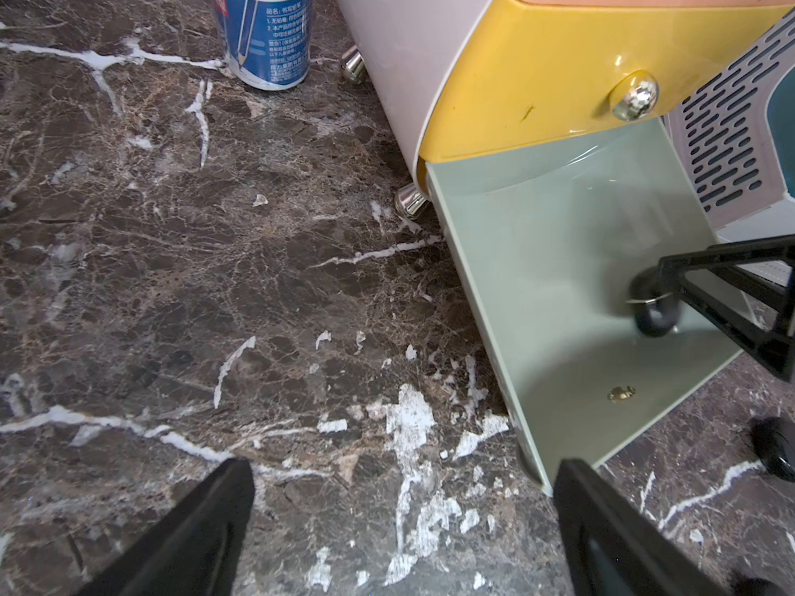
* **gripper line to the blue-lidded pencil tube located at column 262, row 17, vertical (wrist cam):** 0.120 metres up
* **the blue-lidded pencil tube located at column 262, row 17 left-right relation to gripper:** left
* **fingertip-to-knob located at column 635, row 95 distance:** 0.203 metres
* **the blue-lidded pencil tube located at column 262, row 17 approach-axis distance ahead of gripper:** 0.211 metres
